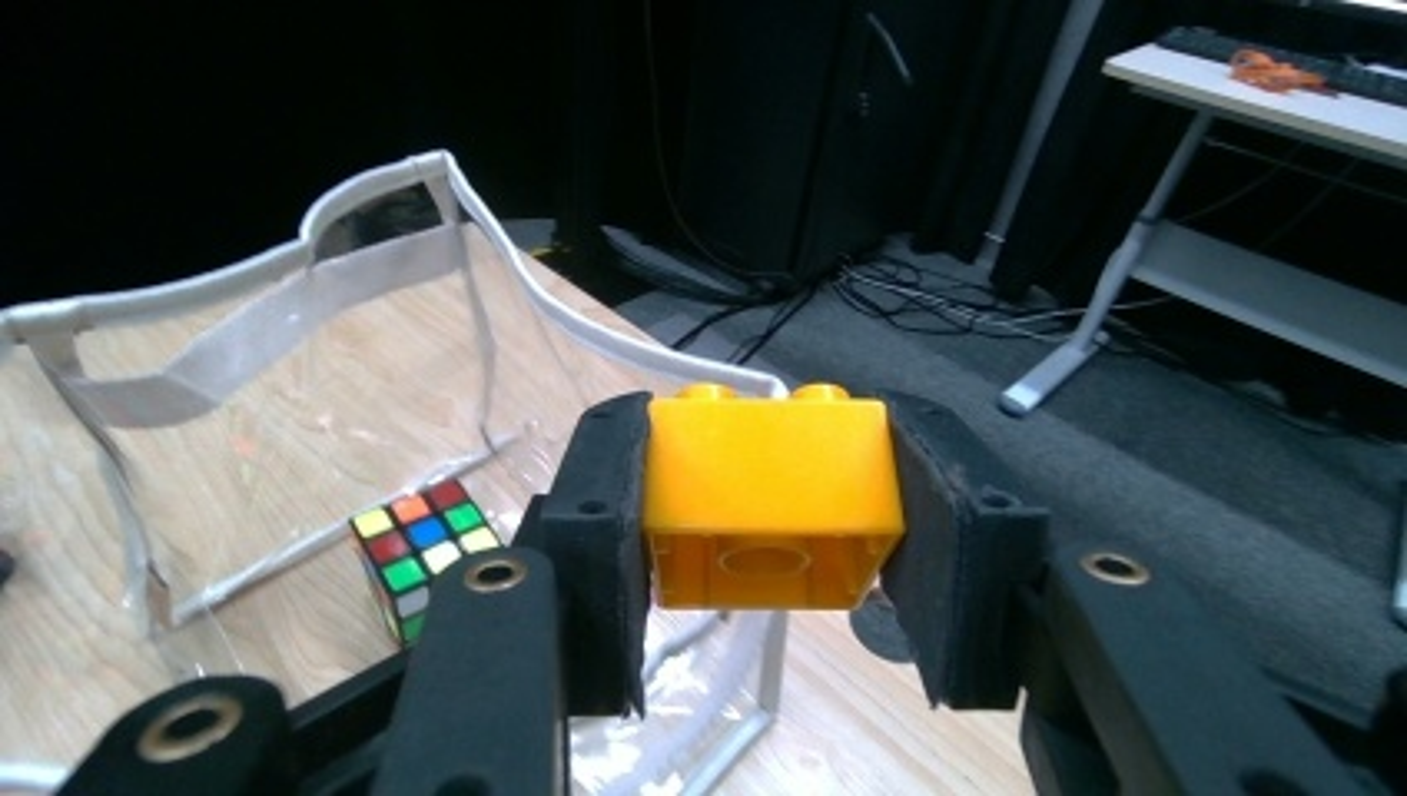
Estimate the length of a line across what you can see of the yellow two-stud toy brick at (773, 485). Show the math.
Actual span ≈ 3.0 cm
Endpoints: (773, 399), (773, 608)
Apparent span = 608 − 399 = 209 px
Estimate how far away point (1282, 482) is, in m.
1.57
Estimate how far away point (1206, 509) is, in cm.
147.1
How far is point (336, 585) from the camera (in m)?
0.38
